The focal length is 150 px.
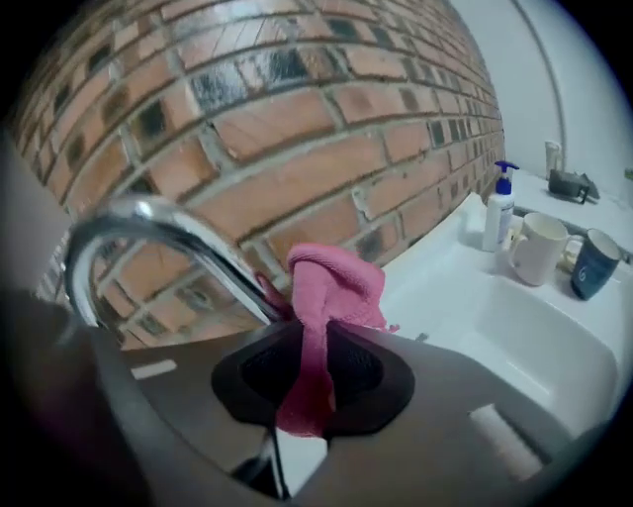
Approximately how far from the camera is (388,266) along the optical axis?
22.7 centimetres

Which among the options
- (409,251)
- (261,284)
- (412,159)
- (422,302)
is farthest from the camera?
(409,251)

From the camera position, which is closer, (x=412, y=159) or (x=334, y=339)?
(x=334, y=339)

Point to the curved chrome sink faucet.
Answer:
[168,233]

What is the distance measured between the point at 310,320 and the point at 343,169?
0.150 m

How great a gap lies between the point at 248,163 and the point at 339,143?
9.5 cm

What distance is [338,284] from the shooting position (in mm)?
106

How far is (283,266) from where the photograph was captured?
16.4 cm

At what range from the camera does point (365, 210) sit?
0.586ft

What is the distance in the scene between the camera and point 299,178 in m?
0.137

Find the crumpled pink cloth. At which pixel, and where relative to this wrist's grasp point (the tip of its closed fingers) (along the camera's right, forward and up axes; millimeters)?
(332, 287), offset (18, -1, 26)

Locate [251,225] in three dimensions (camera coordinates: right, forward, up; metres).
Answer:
(-0.064, 0.136, 0.024)

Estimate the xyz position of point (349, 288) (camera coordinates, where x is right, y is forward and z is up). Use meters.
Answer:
(0.023, 0.106, -0.028)

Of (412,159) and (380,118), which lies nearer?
(380,118)

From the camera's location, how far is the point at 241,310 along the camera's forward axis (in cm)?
16.4

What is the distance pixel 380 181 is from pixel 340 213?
0.227 ft

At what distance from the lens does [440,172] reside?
0.210 metres

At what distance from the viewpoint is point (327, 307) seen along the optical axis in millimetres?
103

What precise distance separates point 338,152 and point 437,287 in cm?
25.9
